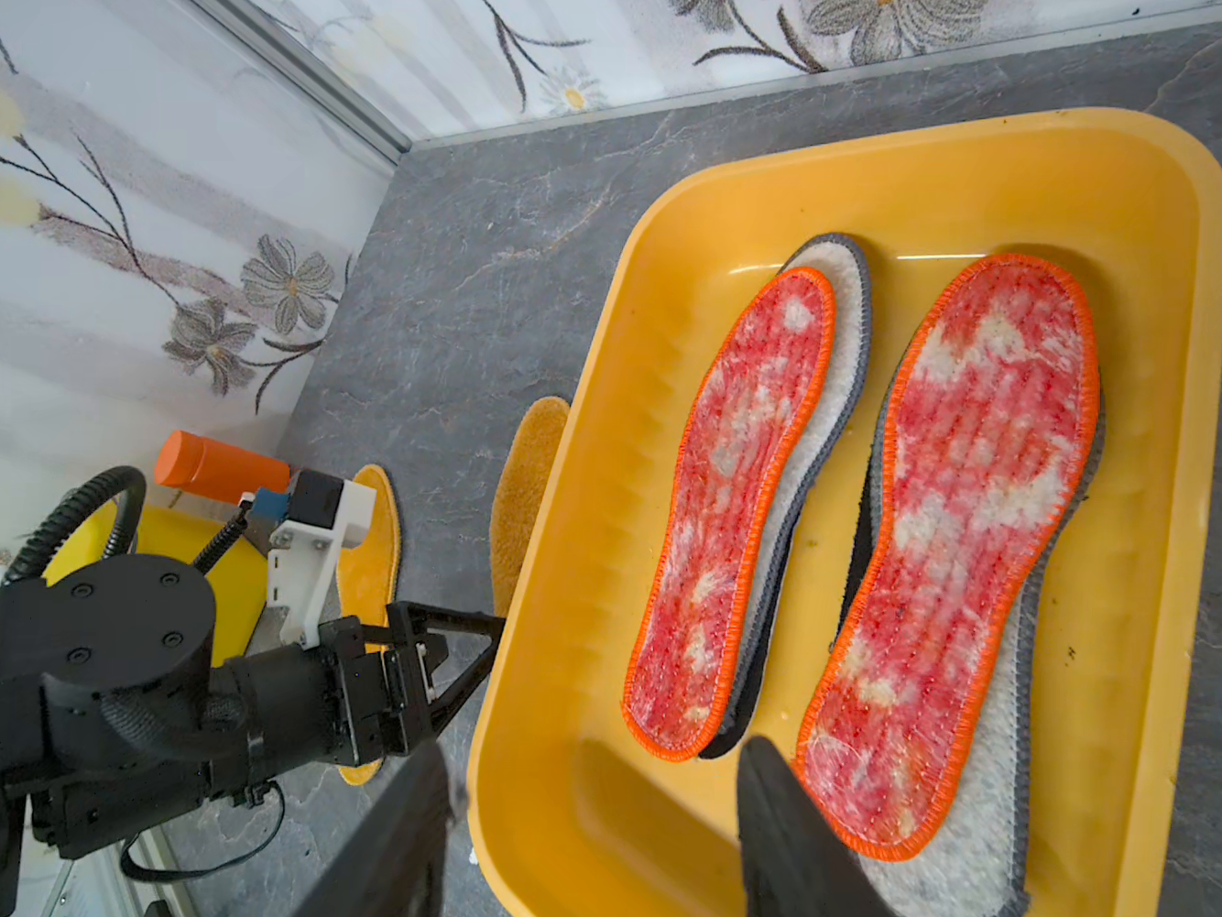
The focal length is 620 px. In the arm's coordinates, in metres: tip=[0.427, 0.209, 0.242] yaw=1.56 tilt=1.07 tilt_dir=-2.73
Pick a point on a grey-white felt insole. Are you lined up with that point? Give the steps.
Grey-white felt insole: at (954, 887)
Going straight down, the gripper lands at: (892, 777)
Gap right in the image ≈ 0.012 m
Gap up in the image ≈ -0.032 m
Image right, in the arm's axes = (cos(yaw), sin(yaw)) = (cos(1.56), sin(1.56)) = (0.011, 1.000)
Image up, in the arm's axes = (-sin(yaw), cos(yaw)) = (-1.000, 0.011)
Move = gap right × image right + gap up × image up = 0.012 × (0.011, 1.000) + (-0.032) × (-1.000, 0.011) = (0.032, 0.012) m
New position = tip + move = (0.427, 0.209) + (0.032, 0.012) = (0.459, 0.221) m
Distance to move = √(0.032² + 0.012²) = 0.034 m
Lined up (within 0.02 m)? 0.034 ≥ 0.02, so no
